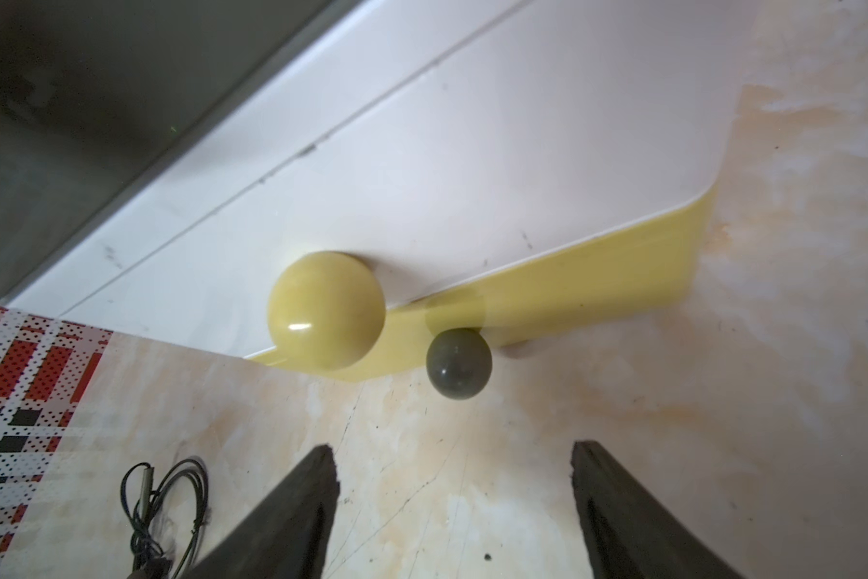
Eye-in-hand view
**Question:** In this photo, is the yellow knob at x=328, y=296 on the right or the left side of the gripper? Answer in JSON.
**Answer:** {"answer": "left"}

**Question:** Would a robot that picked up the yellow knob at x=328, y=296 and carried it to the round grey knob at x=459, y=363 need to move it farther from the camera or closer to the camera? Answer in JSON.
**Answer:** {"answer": "farther"}

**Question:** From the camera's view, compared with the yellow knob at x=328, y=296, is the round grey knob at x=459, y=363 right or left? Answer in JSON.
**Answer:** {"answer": "right"}

